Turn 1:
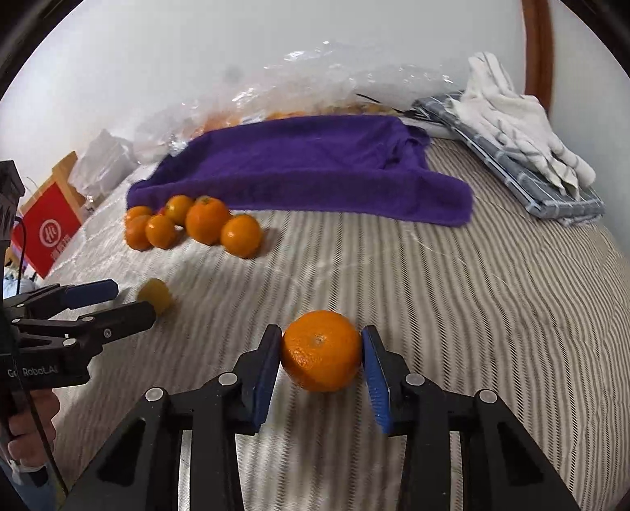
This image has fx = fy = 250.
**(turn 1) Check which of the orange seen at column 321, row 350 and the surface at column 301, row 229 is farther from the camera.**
The surface at column 301, row 229.

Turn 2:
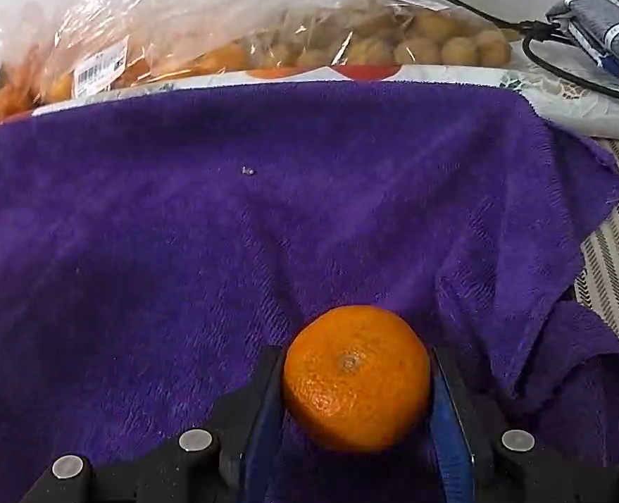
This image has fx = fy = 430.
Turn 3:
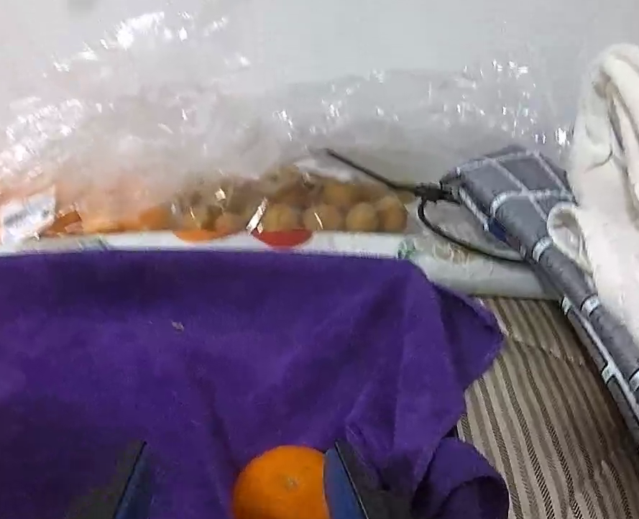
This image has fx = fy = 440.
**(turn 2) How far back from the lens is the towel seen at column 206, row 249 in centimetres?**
17.3cm.

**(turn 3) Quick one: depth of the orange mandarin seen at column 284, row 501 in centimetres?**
12.0cm.

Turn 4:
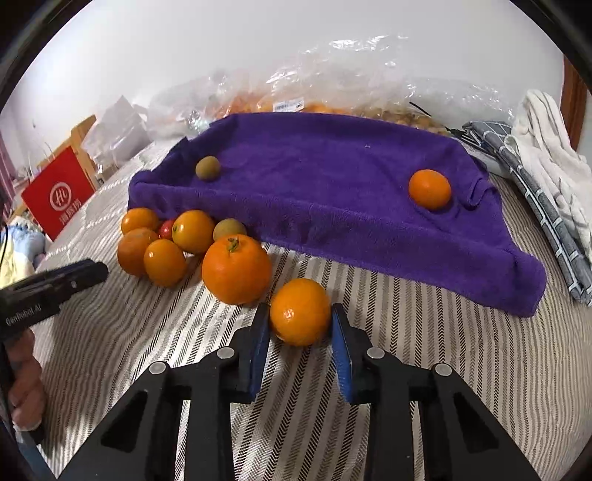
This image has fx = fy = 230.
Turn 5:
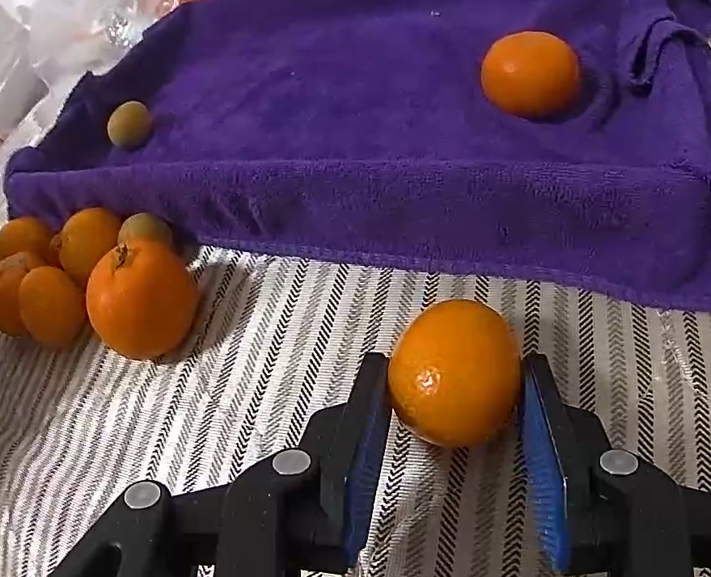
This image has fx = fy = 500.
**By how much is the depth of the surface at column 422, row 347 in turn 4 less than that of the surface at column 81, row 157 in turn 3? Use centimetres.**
18.2cm.

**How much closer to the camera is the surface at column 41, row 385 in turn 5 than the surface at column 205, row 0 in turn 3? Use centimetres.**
8.7cm.

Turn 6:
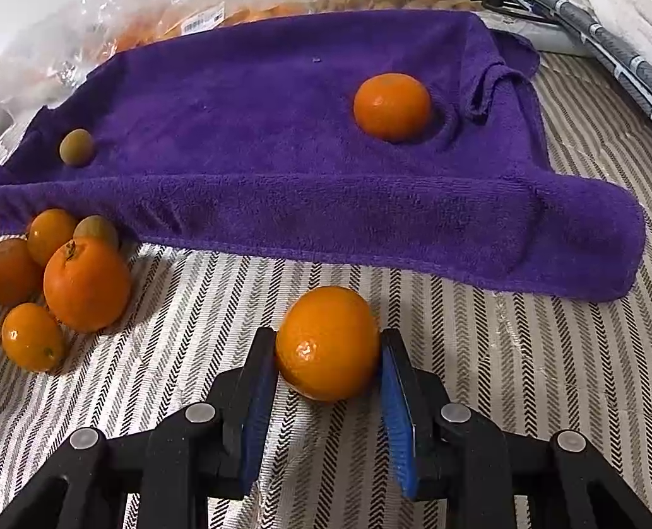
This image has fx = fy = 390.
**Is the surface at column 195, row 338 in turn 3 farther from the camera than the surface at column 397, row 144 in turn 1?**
No.

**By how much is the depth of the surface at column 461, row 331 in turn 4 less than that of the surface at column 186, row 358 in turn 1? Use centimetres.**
2.1cm.

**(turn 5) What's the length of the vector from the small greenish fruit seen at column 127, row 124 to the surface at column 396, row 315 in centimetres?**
20.2cm.

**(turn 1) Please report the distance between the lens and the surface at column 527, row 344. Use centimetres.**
10.5cm.

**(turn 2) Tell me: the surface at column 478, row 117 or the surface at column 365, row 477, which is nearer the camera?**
The surface at column 365, row 477.

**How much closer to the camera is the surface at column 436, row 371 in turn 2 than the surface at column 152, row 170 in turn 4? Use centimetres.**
8.9cm.

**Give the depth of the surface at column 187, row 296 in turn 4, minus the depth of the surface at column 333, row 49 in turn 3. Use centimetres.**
-14.6cm.

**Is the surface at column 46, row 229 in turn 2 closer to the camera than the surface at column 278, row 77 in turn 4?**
Yes.

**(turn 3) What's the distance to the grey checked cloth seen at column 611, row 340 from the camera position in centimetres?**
17.5cm.

